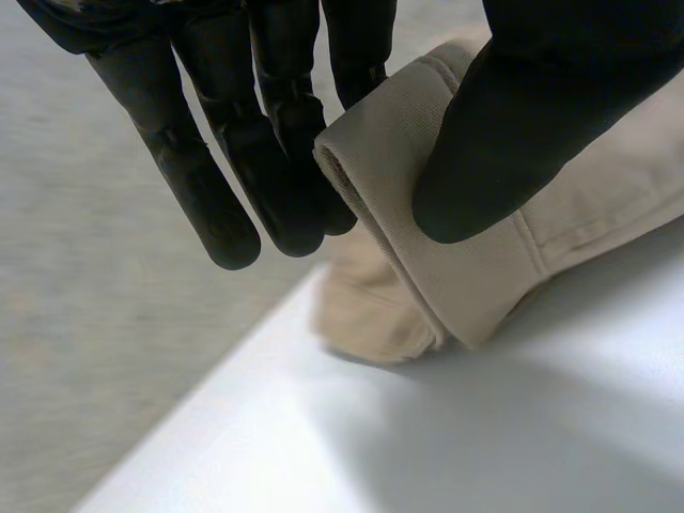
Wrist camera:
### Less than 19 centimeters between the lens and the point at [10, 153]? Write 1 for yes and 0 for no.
0

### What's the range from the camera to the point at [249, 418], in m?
0.31

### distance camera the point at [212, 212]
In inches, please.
5

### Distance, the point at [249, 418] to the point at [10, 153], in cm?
36

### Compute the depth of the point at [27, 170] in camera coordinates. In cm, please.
42

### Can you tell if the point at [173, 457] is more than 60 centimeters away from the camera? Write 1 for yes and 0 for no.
0

